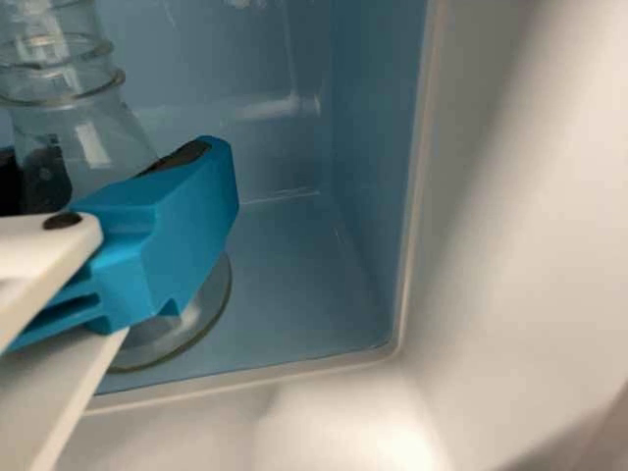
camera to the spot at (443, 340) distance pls From the lens, the spot at (443, 340) is about 129 millimetres away.
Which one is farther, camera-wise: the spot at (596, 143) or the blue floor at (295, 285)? Of the spot at (596, 143) and the blue floor at (295, 285), the more distant from the viewpoint is the blue floor at (295, 285).
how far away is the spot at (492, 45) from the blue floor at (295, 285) Going straight from the blue floor at (295, 285) to the spot at (492, 45) covers 141 millimetres.
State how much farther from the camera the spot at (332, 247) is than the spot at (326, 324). The camera's distance to the spot at (332, 247) is greater than its distance to the spot at (326, 324) by 36 millimetres.
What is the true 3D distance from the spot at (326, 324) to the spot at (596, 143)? The distance of the spot at (326, 324) from the spot at (596, 143) is about 139 millimetres.
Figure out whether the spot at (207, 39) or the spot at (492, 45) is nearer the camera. In the comparison between the spot at (492, 45) and the spot at (207, 39), the closer to the camera is the spot at (492, 45).
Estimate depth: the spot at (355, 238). Looking through the camera, the spot at (355, 238) is about 212 millimetres away.
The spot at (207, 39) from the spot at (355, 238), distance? The estimated distance from the spot at (355, 238) to the spot at (207, 39) is 121 millimetres.
